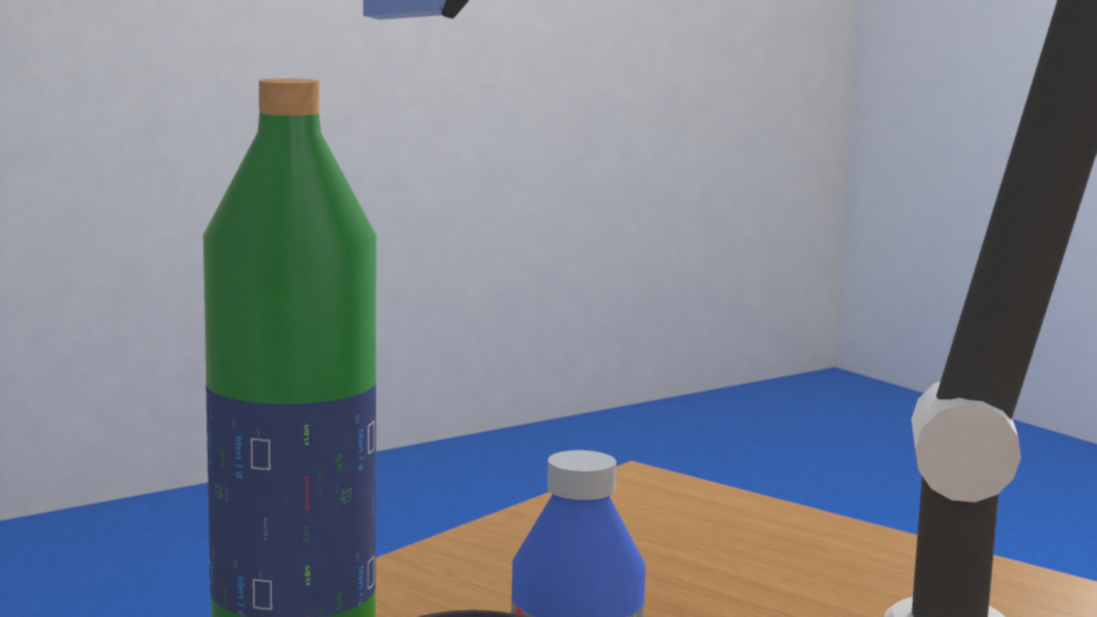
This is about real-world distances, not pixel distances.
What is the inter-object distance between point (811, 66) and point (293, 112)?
4241 mm

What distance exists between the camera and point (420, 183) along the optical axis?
13.641 ft

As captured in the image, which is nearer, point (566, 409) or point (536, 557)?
point (536, 557)

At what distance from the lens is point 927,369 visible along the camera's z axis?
16.117ft

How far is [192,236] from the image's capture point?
3811mm

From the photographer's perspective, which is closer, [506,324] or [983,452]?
[983,452]

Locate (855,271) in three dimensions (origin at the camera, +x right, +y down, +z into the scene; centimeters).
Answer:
(95.8, -11.6, 510.4)

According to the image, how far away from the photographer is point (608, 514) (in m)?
0.72

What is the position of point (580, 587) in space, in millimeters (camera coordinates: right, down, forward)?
(14, 120, 704)

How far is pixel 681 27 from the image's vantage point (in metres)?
4.58

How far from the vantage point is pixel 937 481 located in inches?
32.87

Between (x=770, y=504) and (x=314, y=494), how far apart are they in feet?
1.41

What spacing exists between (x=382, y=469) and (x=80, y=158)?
3.507ft

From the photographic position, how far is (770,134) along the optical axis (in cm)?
485.7

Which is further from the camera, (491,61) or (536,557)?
(491,61)

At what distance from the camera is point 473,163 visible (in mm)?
4243

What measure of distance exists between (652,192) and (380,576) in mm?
3675
